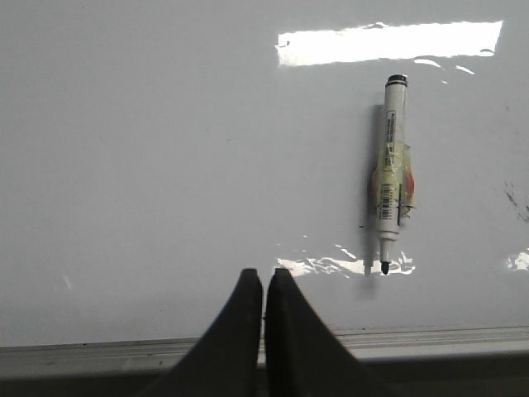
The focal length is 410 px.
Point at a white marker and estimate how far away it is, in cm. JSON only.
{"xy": [392, 175], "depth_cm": 26.6}
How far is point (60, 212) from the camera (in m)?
0.278
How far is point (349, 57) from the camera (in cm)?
31.6
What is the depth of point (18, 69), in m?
0.301
